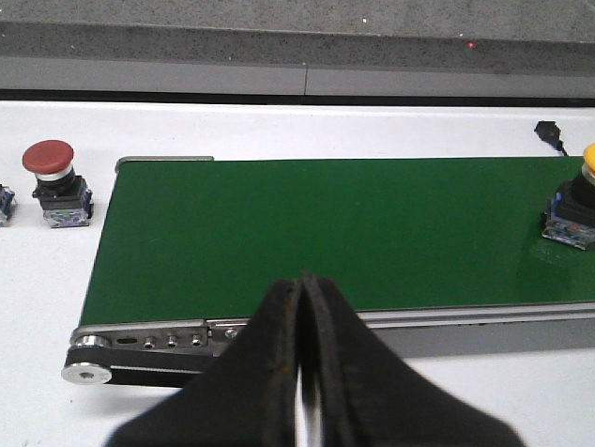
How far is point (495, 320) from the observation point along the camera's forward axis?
1.055 feet

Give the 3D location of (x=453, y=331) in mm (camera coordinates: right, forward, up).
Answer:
(126, 376, -87)

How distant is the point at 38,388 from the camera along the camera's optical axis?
0.326m

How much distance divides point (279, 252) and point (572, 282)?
0.209m

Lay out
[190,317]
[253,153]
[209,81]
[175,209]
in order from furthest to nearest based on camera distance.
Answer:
[209,81] > [253,153] > [175,209] > [190,317]

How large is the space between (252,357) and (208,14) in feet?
1.642

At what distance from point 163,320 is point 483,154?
1.325 ft

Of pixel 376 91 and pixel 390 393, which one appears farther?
pixel 376 91

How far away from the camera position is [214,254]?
32.7cm

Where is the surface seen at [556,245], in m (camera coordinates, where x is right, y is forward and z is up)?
(0.196, 0.352, -0.016)

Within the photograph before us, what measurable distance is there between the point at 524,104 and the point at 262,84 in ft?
1.121

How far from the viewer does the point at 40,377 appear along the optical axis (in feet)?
1.083

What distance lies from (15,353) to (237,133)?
30.0cm

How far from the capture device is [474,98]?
587mm

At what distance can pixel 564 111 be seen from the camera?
59.4cm

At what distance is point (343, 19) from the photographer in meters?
0.517

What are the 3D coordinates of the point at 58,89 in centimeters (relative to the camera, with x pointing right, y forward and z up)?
(-27.9, 53.7, 15.7)

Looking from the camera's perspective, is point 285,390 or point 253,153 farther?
point 253,153

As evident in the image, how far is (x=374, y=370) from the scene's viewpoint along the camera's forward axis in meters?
0.073

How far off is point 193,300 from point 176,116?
0.300 m

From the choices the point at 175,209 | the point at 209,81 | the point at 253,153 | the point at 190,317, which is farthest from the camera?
the point at 209,81

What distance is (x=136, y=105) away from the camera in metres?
0.542

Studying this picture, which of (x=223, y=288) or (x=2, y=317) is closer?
(x=223, y=288)
